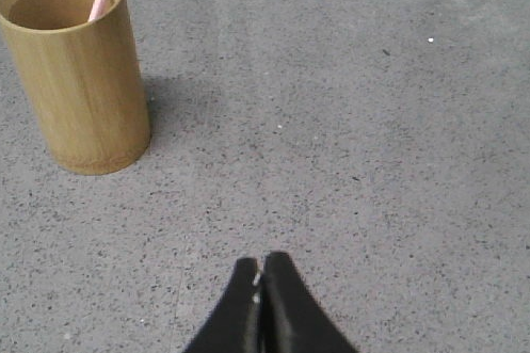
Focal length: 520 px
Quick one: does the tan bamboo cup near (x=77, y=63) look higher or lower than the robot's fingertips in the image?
In the image, the tan bamboo cup near (x=77, y=63) appears higher than the robot's fingertips.
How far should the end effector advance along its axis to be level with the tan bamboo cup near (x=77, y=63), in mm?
Around 220 mm forward.
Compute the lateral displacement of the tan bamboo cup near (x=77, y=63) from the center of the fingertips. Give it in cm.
It's 11.6 cm left.
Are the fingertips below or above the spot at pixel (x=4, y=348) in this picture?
In the picture, the fingertips are above the spot at pixel (x=4, y=348).
